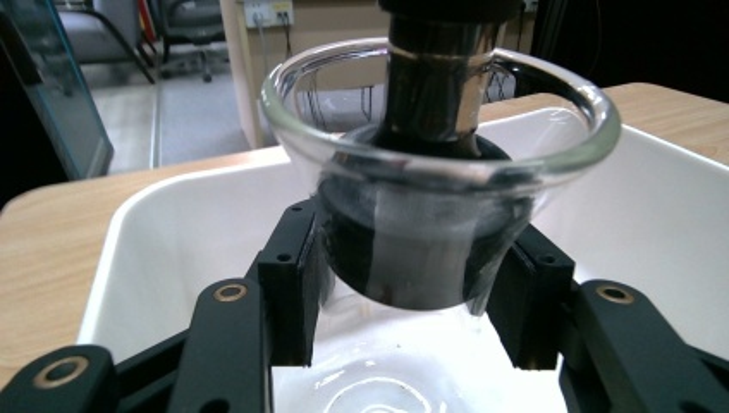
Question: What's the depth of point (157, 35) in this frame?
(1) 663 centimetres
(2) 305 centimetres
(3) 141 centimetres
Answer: 2

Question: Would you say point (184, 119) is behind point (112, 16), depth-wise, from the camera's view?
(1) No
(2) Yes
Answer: 1

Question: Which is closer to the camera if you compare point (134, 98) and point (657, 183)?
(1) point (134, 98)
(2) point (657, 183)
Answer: 2

